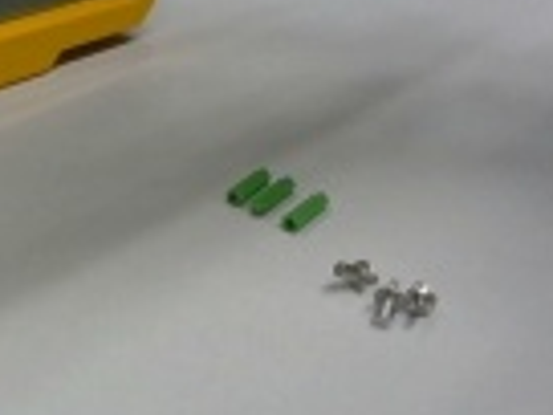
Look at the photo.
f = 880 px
the spot at pixel column 205, row 2 camera depth: 54 cm.
the green plugs seen at column 278, row 201 z-depth: 33 cm.
line length the screws seen at column 384, row 294 to the spot at pixel column 205, row 2: 31 cm.
measured depth of the screws seen at column 384, row 294: 28 cm.
the spot at pixel column 367, row 115 observed depth: 41 cm.
